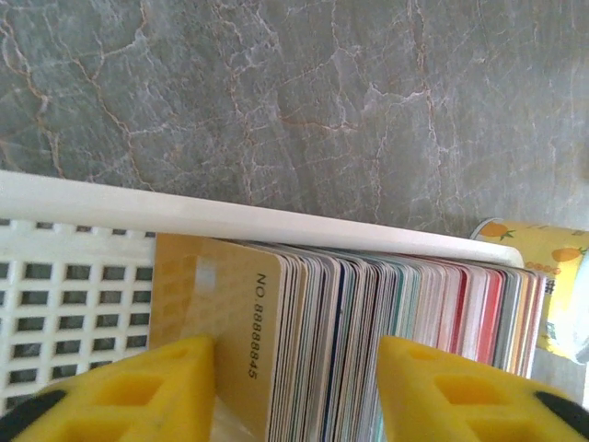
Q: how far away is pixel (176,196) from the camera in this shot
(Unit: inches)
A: 3.2 inches
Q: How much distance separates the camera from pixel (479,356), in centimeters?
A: 13.8 centimeters
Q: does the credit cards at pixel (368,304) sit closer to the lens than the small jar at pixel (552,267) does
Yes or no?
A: yes
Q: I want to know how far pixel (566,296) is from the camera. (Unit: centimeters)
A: 18.2 centimeters
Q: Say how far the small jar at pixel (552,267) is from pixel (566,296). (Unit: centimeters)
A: 1.5 centimeters
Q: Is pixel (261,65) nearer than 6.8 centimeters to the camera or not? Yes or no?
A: no
